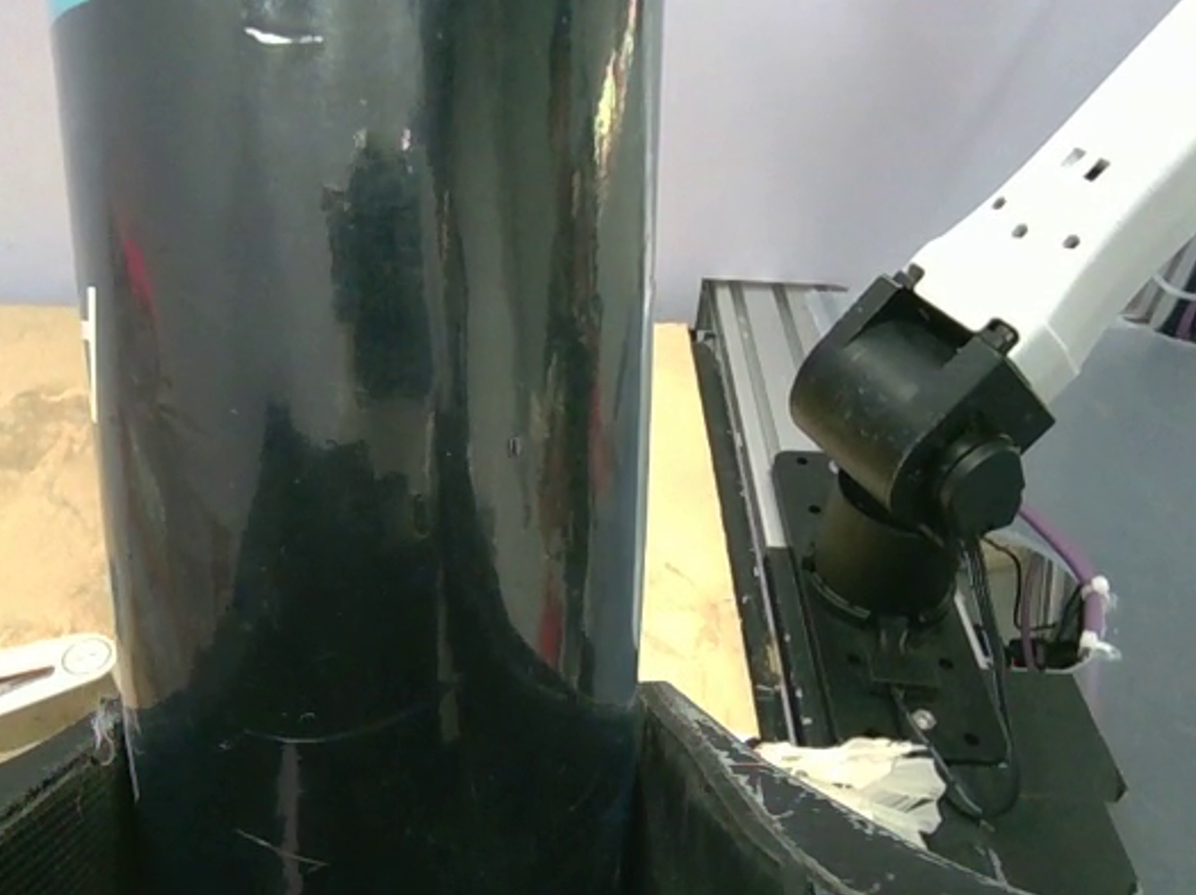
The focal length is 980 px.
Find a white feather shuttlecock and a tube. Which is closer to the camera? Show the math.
White feather shuttlecock: at (873, 775), depth ≈ 33.5 cm
Tube: at (363, 153), depth ≈ 8.0 cm
Comparison: 8.0 < 33.5
Closer to the camera: tube
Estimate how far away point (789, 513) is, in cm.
50.7
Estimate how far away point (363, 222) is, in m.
0.082
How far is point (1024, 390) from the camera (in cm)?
35.2
